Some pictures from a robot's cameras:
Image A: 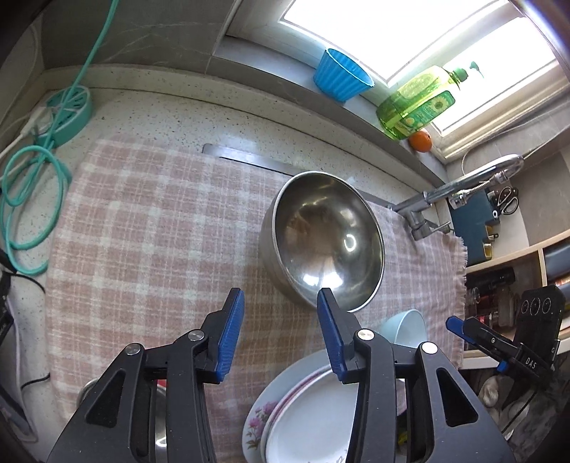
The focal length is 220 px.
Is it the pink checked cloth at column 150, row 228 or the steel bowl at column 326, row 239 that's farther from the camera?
The steel bowl

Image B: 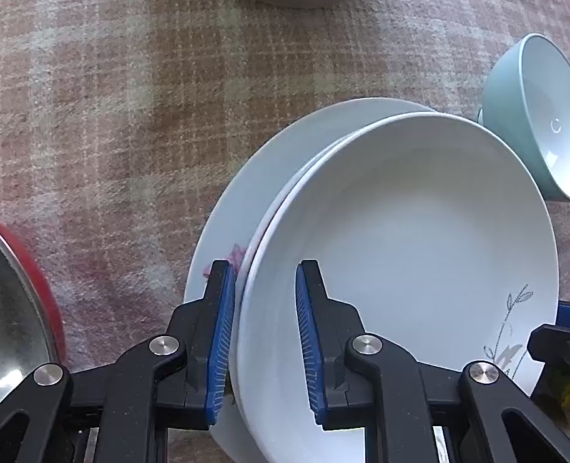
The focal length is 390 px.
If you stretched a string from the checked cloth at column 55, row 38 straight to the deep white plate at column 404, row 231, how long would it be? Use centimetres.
Roughly 18.6 cm

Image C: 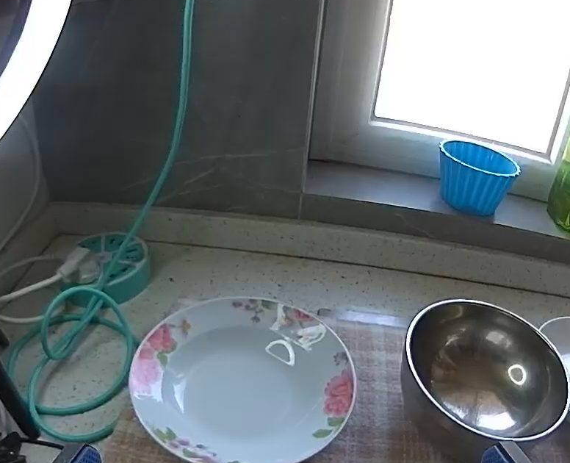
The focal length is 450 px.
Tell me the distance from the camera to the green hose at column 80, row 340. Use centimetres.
Roughly 43.2 cm

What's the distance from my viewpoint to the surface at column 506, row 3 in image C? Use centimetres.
Roughly 52.4 cm

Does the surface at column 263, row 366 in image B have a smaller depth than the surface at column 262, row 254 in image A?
Yep

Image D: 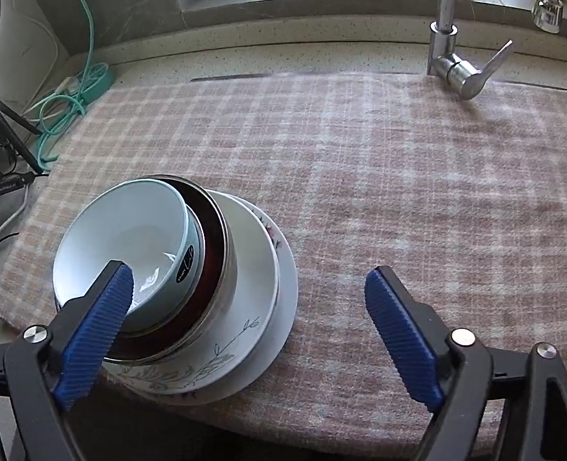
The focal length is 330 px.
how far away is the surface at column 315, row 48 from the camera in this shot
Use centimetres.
Roughly 50.7 cm

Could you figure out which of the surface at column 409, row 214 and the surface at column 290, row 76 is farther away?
The surface at column 290, row 76

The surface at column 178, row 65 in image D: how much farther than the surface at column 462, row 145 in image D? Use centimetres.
Roughly 22.7 cm

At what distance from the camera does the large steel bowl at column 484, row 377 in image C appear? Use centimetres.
Roughly 34.1 cm

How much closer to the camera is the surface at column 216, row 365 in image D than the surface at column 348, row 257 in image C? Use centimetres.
34.4 cm

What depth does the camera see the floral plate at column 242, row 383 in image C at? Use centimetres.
Roughly 36.4 cm

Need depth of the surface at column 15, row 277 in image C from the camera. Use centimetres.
Roughly 49.7 cm

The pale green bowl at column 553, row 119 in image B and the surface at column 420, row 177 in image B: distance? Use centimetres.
Roughly 15.9 cm

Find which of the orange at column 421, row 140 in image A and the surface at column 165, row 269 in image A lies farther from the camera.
The orange at column 421, row 140 in image A

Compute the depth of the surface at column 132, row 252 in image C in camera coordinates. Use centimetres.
Roughly 52.1 cm

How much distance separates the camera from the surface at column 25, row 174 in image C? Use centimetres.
Roughly 52.1 cm

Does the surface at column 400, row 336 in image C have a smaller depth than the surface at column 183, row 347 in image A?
Nope

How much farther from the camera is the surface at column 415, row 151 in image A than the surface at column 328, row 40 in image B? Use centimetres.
27.5 cm

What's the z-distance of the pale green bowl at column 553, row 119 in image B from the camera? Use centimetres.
Roughly 22.2 cm

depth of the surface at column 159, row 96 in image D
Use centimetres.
Roughly 46.3 cm

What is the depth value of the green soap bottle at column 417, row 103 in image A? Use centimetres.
Roughly 31.3 cm

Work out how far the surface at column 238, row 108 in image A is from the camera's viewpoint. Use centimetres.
Roughly 32.7 cm

